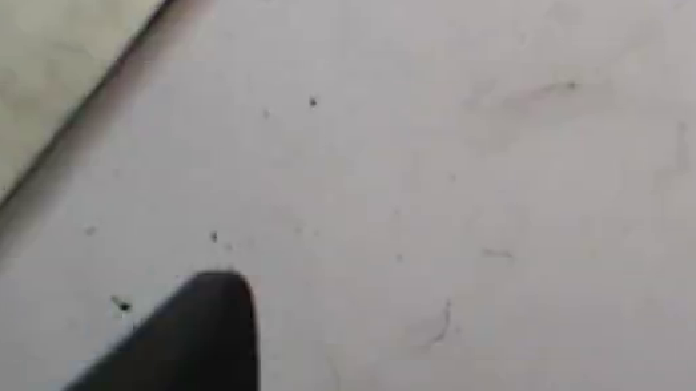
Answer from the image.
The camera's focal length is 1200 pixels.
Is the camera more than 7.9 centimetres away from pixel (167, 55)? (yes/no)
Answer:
yes
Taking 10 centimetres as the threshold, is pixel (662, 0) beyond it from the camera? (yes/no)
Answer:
yes
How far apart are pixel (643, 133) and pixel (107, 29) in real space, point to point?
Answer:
9.1 centimetres
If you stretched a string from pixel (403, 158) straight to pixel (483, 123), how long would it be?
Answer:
1.5 centimetres
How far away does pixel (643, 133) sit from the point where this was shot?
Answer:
20.5 centimetres
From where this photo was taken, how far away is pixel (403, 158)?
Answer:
19.6 centimetres
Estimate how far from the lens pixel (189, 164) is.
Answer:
18.9 centimetres
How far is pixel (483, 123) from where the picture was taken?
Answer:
19.8 centimetres
